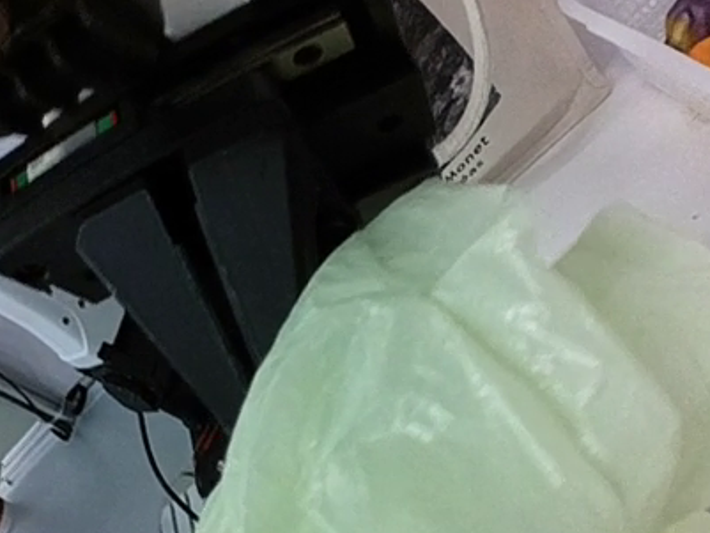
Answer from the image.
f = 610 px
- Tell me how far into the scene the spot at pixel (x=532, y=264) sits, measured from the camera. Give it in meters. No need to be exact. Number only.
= 0.08
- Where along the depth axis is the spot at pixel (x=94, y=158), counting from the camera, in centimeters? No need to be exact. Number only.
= 11
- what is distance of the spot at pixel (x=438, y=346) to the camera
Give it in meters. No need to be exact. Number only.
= 0.08
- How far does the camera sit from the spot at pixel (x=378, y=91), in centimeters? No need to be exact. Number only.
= 12
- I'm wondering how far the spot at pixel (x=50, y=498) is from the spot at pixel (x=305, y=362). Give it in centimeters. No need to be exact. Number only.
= 74
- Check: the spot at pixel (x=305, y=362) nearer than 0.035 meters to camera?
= no
